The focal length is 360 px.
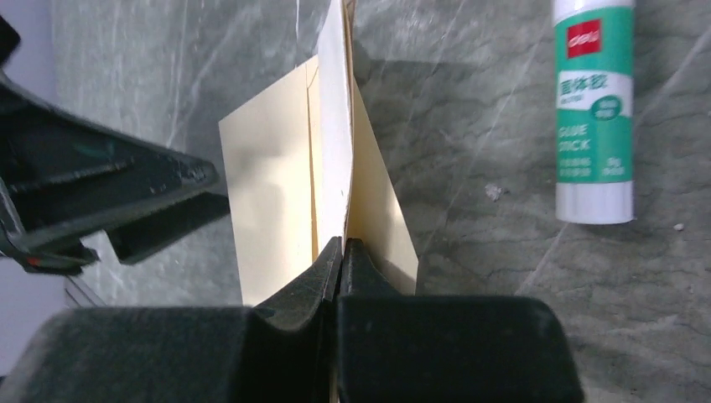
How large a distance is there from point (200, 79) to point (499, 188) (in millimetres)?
228

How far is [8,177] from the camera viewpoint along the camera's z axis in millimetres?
151

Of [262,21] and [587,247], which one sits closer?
[587,247]

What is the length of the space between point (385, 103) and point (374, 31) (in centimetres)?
3.3

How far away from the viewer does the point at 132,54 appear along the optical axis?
33.7 cm

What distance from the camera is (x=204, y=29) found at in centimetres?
25.5

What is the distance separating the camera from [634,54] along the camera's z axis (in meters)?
0.109

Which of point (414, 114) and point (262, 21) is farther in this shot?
point (262, 21)

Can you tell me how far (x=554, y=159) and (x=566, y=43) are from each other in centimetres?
3.8

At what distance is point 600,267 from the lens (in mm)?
120

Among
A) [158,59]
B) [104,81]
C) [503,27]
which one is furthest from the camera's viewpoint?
[104,81]

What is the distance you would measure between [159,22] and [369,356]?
35.1cm

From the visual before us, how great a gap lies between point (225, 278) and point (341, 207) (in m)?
0.168

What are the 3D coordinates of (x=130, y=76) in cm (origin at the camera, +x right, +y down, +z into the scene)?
(-22.1, -11.7, 34.4)

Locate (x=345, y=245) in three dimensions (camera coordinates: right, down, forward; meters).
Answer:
(-0.006, 0.017, 0.132)

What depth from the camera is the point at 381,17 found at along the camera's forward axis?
16.3 centimetres

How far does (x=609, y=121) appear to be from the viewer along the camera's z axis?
0.327 feet

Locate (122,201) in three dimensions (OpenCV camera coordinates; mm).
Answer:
(-113, 1, 170)

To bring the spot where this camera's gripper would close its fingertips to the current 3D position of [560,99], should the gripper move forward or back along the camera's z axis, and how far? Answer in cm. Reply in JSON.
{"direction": "back", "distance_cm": 4.1}

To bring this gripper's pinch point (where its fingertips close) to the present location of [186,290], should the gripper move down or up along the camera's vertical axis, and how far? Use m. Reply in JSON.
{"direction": "down", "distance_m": 0.060}

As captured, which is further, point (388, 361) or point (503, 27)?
point (503, 27)

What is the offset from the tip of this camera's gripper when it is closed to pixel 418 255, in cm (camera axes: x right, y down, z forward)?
(3.1, 0.6, 1.4)

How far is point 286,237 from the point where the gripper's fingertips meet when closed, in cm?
7.3

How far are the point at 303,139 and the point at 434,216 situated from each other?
3.30 inches

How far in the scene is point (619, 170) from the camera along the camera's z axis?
0.331ft

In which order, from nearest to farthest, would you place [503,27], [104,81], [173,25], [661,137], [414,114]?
[661,137]
[503,27]
[414,114]
[173,25]
[104,81]

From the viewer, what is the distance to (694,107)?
0.102 meters
